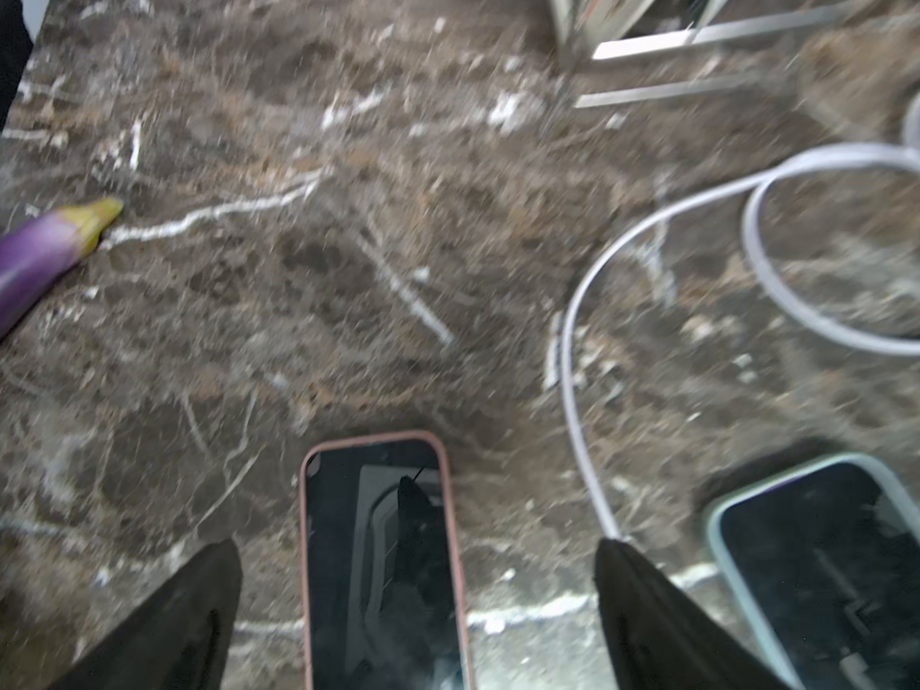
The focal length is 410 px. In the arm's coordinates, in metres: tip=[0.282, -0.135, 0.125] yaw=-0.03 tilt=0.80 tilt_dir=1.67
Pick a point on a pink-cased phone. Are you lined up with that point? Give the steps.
Pink-cased phone: at (426, 437)
Going straight down, the gripper lands at: (443, 515)
Error right in the image ≈ -0.008 m
Error up in the image ≈ 0.035 m
Image right, in the arm's axes = (cos(yaw), sin(yaw)) = (cos(-0.03), sin(-0.03)) = (1.000, -0.030)
Image up, in the arm's axes = (-sin(yaw), cos(yaw)) = (0.030, 1.000)
Move = error right · image right + error up · image up = -0.008 · (1.000, -0.030) + 0.035 · (0.030, 1.000) = (-0.007, 0.035) m
Goal = tip + move = (0.282, -0.135) + (-0.007, 0.035) = (0.275, -0.100) m
Distance to move = √((-0.007)² + 0.035²) = 0.036 m
Lined up (within 0.02 m)? 0.036 ≥ 0.02, so no
